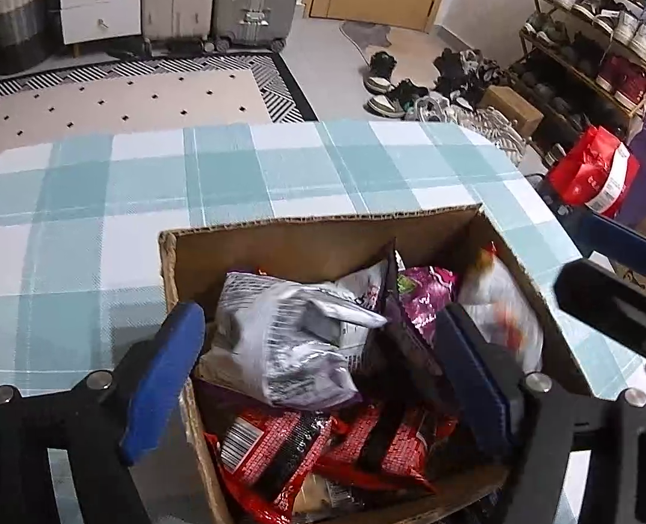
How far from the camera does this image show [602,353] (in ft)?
0.998

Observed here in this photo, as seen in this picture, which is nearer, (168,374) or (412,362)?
(168,374)

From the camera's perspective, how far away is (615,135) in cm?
111.3

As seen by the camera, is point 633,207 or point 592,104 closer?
point 633,207

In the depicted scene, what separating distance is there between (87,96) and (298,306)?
131.4cm

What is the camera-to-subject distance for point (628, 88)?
91.8 cm

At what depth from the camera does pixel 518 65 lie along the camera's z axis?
1392 millimetres

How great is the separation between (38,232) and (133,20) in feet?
4.371

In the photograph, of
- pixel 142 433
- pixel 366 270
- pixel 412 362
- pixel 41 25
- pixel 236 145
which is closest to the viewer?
pixel 142 433

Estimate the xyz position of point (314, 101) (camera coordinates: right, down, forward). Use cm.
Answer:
(-2.9, -57.5, 124.2)

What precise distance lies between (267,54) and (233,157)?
4.261ft

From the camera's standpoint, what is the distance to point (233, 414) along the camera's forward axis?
0.591ft

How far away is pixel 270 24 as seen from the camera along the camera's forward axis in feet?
4.238

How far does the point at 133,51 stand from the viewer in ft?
3.900

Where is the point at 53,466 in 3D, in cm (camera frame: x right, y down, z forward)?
(-16.7, 13.8, 16.1)

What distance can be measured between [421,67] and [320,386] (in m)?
1.875

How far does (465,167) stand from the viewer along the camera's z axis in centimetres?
43.1

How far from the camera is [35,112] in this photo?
0.912 metres

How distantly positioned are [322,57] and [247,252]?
1.565 meters

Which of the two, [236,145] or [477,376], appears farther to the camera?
[236,145]

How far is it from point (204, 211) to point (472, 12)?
2.314 meters

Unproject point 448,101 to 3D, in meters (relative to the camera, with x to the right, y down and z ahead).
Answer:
(0.506, -0.627, 1.315)

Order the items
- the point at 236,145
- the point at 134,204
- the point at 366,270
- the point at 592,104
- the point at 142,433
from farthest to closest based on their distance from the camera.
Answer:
the point at 592,104
the point at 236,145
the point at 134,204
the point at 366,270
the point at 142,433
